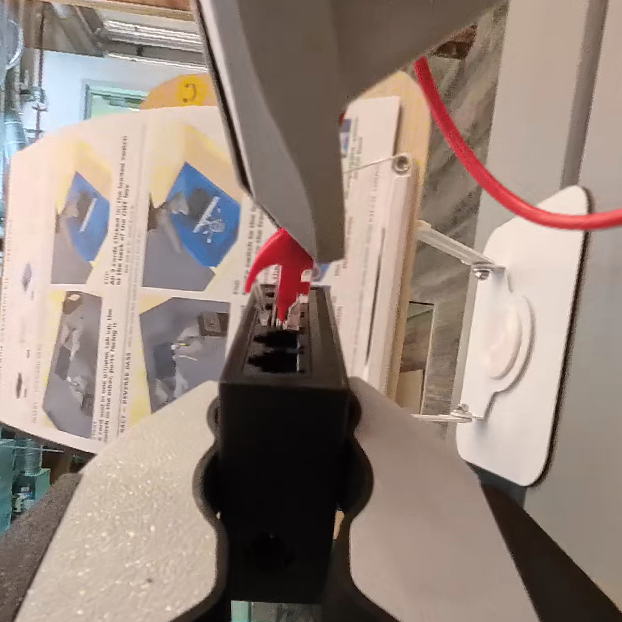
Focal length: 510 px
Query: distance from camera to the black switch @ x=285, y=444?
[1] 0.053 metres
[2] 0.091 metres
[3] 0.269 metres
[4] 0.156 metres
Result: [2]
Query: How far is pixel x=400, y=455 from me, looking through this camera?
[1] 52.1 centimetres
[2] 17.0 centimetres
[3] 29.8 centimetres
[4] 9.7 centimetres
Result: [4]
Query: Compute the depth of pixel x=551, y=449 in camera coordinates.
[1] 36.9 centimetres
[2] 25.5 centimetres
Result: [1]
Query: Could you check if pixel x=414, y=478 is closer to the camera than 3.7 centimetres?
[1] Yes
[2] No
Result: [2]
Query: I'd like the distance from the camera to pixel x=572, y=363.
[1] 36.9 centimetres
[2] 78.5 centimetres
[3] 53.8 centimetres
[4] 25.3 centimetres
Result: [1]
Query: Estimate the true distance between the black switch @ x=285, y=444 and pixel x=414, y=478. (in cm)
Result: 2.5 centimetres
